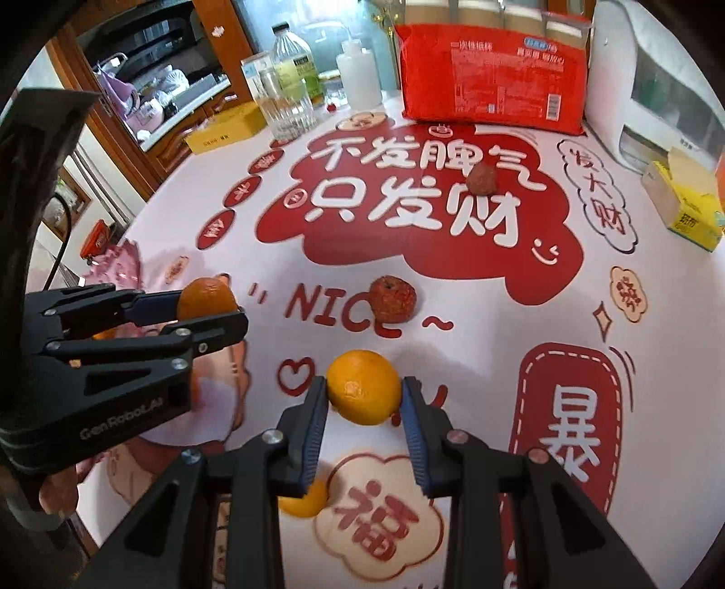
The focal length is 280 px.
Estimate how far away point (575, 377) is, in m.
0.148
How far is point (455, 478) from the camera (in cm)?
6.6
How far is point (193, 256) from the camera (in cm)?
27.9
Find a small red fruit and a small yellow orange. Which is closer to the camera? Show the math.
Small red fruit: pixel (393, 297), depth ≈ 17.5 cm
Small yellow orange: pixel (363, 383), depth ≈ 11.1 cm
Compare the depths: 11.1 < 17.5
Closer to the camera: small yellow orange
